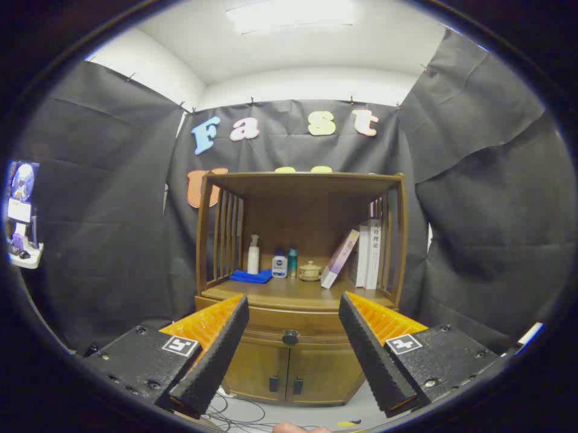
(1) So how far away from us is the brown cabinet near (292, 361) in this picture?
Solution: 39.0cm
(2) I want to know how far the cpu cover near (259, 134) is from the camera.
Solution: I can't find the cpu cover in this picture.
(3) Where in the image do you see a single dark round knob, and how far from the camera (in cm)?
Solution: (290, 337), 39.7cm
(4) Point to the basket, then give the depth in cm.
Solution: No basket in view, so I can't say.
